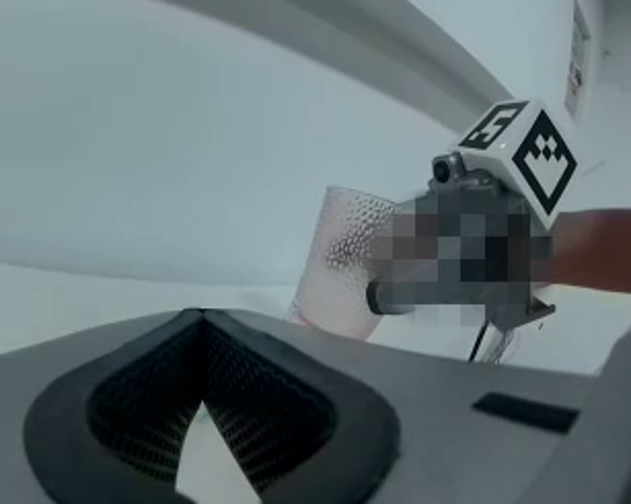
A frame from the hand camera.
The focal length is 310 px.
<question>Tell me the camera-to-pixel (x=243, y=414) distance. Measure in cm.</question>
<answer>9.5</answer>
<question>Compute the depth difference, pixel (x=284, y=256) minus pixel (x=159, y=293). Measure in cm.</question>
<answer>23.5</answer>
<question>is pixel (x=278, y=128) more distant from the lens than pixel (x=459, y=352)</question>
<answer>no</answer>
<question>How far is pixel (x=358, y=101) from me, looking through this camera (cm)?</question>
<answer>74.0</answer>
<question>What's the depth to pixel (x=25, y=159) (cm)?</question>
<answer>36.9</answer>
